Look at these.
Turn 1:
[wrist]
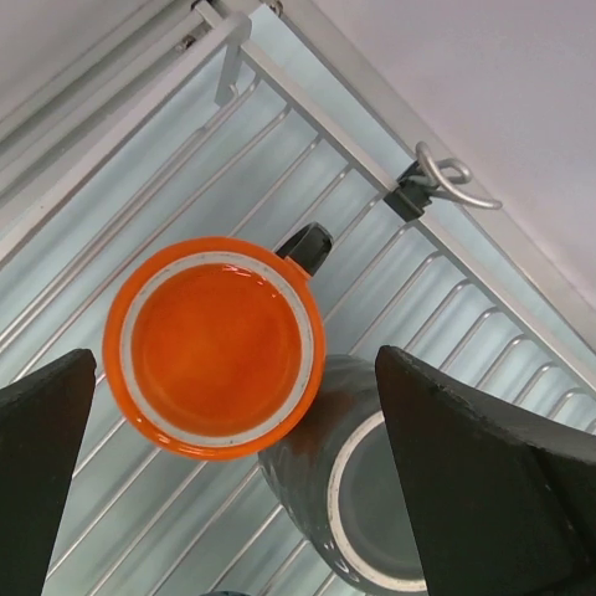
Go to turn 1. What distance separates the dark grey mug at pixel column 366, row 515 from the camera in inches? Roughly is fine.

Around 7 in

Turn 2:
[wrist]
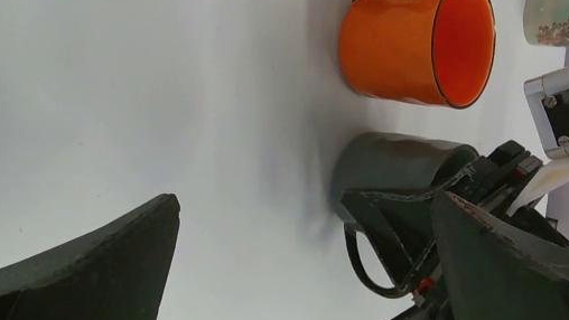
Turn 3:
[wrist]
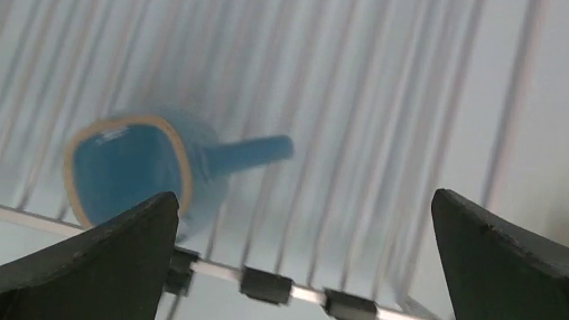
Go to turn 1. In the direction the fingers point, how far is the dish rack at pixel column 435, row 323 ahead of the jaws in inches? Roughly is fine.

Around 4 in

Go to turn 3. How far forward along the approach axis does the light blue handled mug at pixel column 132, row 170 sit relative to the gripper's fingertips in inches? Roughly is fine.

Around 1 in

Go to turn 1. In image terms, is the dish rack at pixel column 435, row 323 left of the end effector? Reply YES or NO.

NO

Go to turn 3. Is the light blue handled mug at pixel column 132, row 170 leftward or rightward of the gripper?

Left

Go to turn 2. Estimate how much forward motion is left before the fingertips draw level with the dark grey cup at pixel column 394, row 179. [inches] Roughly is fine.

Around 4 in

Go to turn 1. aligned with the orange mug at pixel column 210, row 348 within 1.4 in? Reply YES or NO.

YES

